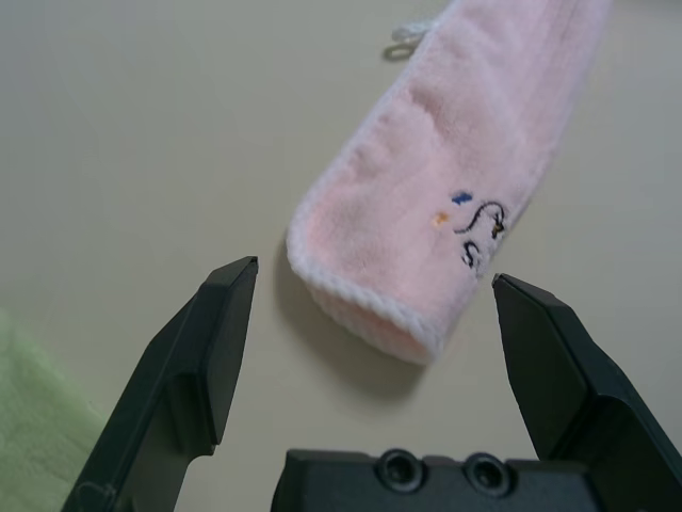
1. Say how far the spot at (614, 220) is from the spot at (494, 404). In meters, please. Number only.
0.135
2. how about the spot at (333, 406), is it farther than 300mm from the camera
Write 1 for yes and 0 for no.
0
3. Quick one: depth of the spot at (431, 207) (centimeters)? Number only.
22.4
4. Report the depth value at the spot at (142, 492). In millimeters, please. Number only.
66
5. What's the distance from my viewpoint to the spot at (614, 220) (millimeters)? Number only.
248
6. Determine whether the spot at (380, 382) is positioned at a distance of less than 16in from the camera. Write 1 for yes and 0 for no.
1
